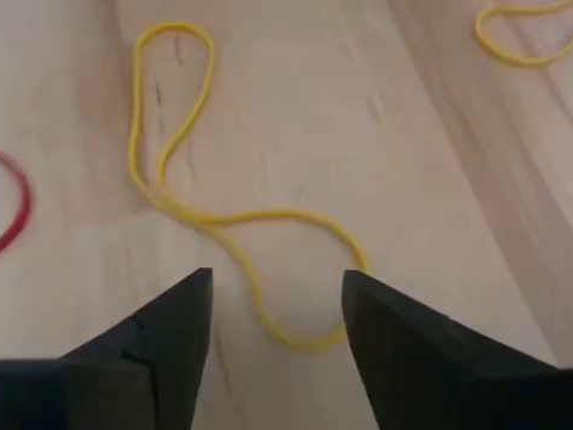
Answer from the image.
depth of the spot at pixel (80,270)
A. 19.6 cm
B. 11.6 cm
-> B
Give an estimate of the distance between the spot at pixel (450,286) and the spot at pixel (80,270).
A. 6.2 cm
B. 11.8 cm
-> B
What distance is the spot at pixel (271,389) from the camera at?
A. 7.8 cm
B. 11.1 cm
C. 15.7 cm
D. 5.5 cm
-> B
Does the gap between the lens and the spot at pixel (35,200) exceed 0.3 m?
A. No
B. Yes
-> A
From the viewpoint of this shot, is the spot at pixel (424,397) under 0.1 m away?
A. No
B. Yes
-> B
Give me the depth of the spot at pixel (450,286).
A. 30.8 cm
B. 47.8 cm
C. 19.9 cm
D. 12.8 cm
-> D
